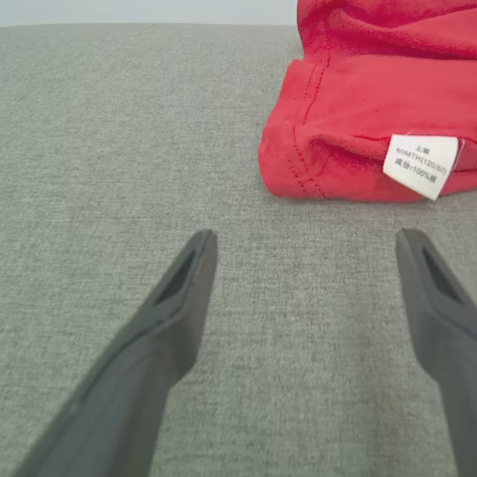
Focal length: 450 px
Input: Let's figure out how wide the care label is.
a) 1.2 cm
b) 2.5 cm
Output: b
